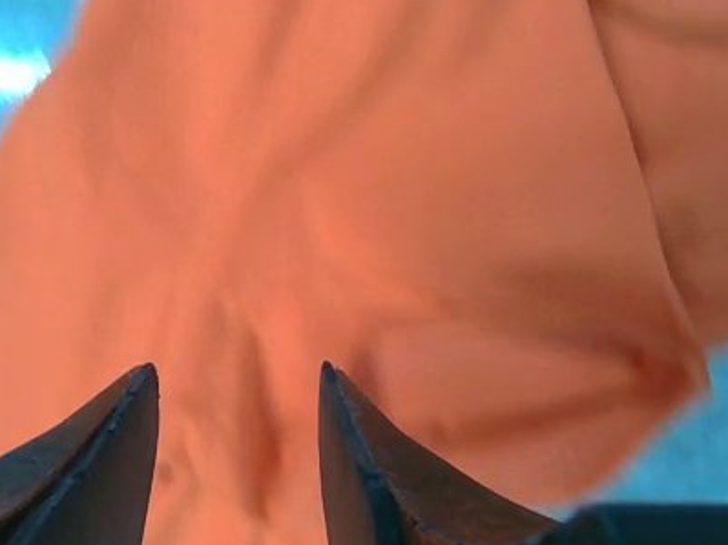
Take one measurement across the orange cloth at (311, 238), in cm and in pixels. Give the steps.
True size ≈ 22.9 cm
Opposite edges: (45, 82), (645, 436)
Size in the image = √((645 - 45)² + (436 - 82)²) = 697 px
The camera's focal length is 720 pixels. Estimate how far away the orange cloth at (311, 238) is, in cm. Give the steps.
Depth = focal length × true size / size in the image = 720 × 22.9 / 697 = 23.7 cm
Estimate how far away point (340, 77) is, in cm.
22.3
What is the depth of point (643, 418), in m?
0.223
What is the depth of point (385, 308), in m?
0.236
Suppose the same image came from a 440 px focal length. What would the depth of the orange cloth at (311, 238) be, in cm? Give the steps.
Depth = focal length × true size / size in the image = 440 × 22.9 / 697 = 14.5 cm
